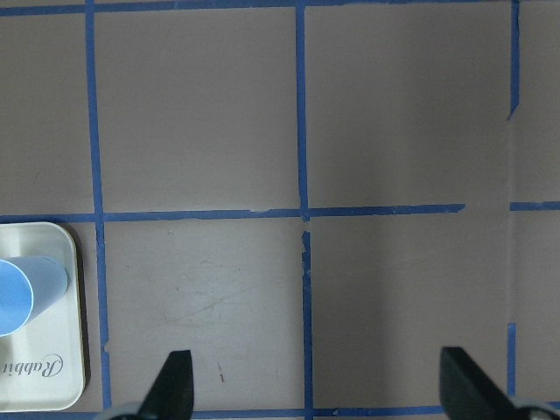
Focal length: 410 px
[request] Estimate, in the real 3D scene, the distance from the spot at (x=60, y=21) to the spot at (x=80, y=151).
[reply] 15.0 centimetres
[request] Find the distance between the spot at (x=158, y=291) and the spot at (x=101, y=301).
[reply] 7.0 centimetres
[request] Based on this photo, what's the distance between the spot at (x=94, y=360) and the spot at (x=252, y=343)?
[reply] 19.1 centimetres
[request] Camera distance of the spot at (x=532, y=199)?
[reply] 47.0 centimetres
